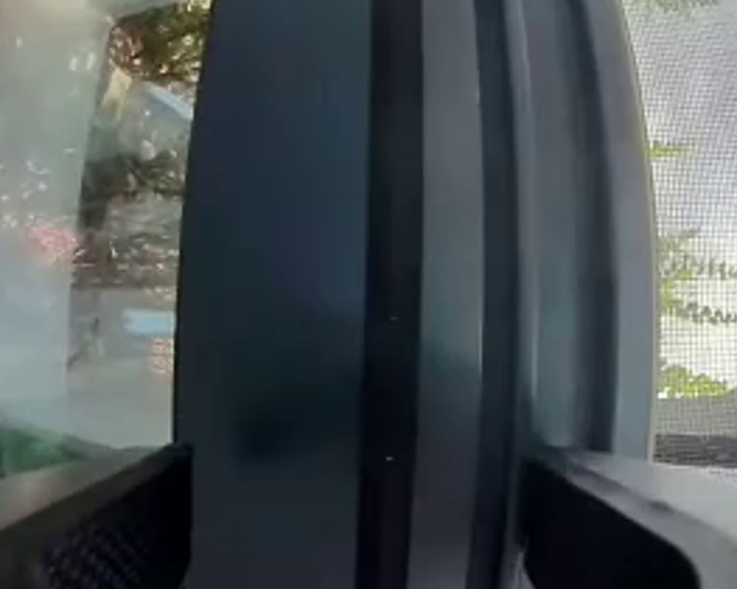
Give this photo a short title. Grey frame between glass and mesh
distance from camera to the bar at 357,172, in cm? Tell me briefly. The bar at 357,172 sits about 10.9 centimetres away.
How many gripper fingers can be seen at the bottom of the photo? Two
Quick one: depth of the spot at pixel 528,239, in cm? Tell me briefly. Its depth is about 9.7 centimetres.
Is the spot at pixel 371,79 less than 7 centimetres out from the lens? no
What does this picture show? A close-up of a dark grey upright frame with vertical grooves, with a reflective glass pane on the left, a mesh screen with greenery behind it on the right, and dark gripper fingers at the bottom corners.
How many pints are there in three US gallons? There are 24 US pints in three US gallons.
